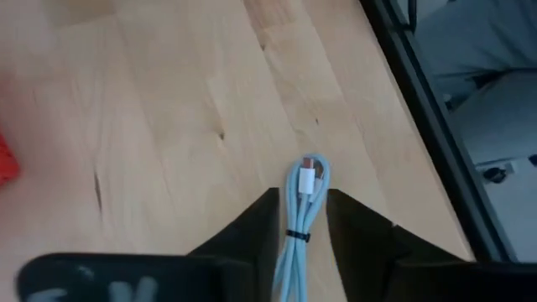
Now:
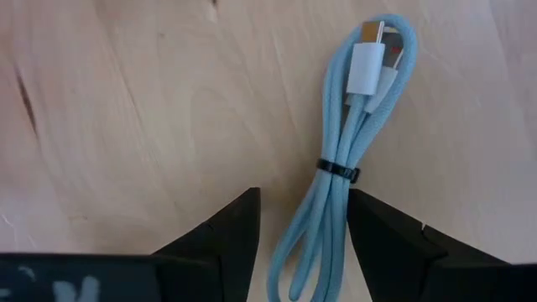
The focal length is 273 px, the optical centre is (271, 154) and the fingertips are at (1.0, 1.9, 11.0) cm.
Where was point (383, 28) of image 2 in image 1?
[313, 161]
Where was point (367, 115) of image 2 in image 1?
[310, 203]
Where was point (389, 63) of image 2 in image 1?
[318, 176]
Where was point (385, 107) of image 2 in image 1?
[319, 198]
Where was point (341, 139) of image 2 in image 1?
[298, 217]
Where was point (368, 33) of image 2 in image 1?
[306, 163]
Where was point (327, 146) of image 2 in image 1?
[291, 221]
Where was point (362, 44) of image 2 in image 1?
[304, 168]
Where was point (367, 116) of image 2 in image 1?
[310, 203]
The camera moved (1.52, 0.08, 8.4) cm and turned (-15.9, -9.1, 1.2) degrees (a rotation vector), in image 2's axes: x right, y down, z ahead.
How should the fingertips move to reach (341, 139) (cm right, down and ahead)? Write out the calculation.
In image 1: (298, 217)
Lens distortion: small
Corrected for the turn = (298, 217) rotated by (15.9, 9.1, -1.2) degrees = (342, 140)
Shift in x = 342 − 341 = 1 px, too small to triangulate
Depth ≈ 9.5 cm
Right of the camera = (x − centre x) × depth ÷ focal length = (341 − 271) × 9.5 ÷ 273 = 2.4 cm
Down from the camera = (y − centre y) × depth ÷ focal length = (139 − 154) × 9.5 ÷ 273 = -0.5 cm
Offset = (right, down, depth) − fingertips = (2.4, -0.5, 9.5) − (1.0, 1.9, 11.0) = (1.4, -2.4, -1.5) cm
Would closing now pinch that exact spot? no
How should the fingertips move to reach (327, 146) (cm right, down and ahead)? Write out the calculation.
In image 1: (291, 221)
Lens distortion: small
Corrected for the turn = (291, 221) rotated by (15.9, 9.1, -1.2) degrees = (335, 144)
Shift in x = 335 − 327 = 8 px, too small to triangulate
Depth ≈ 9.6 cm
Right of the camera = (x − centre x) × depth ÷ focal length = (327 − 271) × 9.6 ÷ 273 = 2.0 cm
Down from the camera = (y − centre y) × depth ÷ focal length = (146 − 154) × 9.6 ÷ 273 = -0.3 cm
Offset = (right, down, depth) − fingertips = (2.0, -0.3, 9.6) − (1.0, 1.9, 11.0) = (1.0, -2.2, -1.4) cm
Would closing now pinch that exact spot? no
